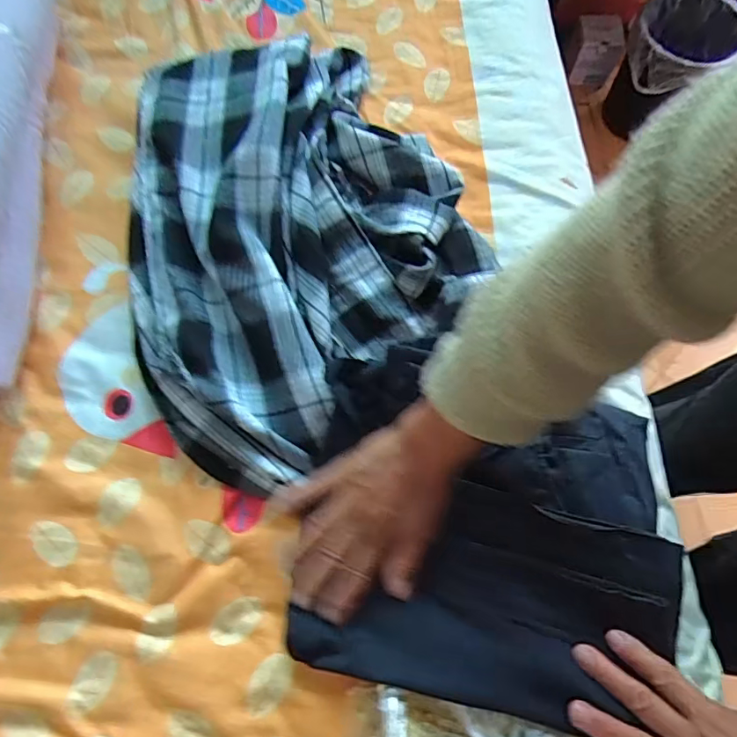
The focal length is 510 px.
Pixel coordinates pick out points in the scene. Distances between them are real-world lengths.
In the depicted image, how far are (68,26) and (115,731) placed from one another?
829mm

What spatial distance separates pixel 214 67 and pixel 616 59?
117.8 centimetres

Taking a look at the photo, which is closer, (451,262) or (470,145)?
(451,262)

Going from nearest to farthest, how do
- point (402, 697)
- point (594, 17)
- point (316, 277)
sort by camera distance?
point (402, 697) < point (316, 277) < point (594, 17)

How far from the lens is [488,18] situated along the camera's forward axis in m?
0.655

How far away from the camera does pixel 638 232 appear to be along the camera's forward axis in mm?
212

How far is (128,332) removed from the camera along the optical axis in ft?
1.717

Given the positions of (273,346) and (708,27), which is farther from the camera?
(708,27)

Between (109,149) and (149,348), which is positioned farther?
(109,149)

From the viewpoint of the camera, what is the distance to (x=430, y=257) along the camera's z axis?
1.603ft

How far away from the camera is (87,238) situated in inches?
22.02

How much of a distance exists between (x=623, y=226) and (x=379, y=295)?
286 millimetres

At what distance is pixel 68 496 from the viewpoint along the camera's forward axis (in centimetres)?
46.5

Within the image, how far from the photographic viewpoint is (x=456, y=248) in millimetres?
510

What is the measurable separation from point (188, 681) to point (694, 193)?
480 millimetres

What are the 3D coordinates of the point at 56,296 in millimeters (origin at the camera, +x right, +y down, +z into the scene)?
(-329, -76, 539)

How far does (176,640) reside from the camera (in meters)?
0.431

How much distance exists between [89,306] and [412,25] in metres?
0.534

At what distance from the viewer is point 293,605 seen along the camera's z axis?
0.419 metres

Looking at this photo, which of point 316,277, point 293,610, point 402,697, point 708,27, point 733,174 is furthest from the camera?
point 708,27

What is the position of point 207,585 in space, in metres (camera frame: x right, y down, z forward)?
(-0.138, 0.187, 0.440)

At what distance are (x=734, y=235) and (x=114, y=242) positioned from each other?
1.852ft

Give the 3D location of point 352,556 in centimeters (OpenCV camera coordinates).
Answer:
(-1.3, 15.2, 41.5)
